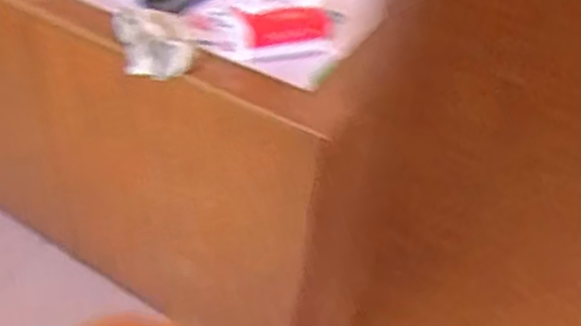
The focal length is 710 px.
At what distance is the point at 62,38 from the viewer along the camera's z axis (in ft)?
3.583

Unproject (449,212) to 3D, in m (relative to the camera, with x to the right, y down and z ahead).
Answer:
(0.035, 0.011, 0.169)

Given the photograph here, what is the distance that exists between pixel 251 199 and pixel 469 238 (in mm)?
1076

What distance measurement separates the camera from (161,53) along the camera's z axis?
1.006 metres

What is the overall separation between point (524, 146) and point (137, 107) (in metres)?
1.026

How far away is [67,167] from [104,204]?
11.1 cm

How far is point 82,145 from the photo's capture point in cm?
130.3

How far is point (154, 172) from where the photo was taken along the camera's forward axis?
1260mm

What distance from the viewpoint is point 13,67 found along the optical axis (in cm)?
124.8

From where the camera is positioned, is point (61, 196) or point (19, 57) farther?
point (61, 196)

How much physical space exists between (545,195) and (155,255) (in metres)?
1.284

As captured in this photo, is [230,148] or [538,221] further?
[230,148]

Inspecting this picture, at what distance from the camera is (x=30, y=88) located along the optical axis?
4.166ft

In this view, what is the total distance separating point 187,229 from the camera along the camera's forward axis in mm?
1334

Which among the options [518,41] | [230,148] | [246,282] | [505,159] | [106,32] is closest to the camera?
[518,41]

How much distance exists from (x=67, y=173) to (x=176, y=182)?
0.939 ft

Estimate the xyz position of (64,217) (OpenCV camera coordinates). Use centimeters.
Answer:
(-49.8, 12.1, 150.4)

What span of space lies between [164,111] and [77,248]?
1.872ft

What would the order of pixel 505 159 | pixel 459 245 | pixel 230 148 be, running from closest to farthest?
pixel 505 159 < pixel 459 245 < pixel 230 148

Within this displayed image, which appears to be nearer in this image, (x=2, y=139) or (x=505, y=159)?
(x=505, y=159)

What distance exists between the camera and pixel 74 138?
1312 millimetres

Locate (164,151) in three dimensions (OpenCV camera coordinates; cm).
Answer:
(-22.0, -1.9, 120.6)

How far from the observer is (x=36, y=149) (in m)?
1.402
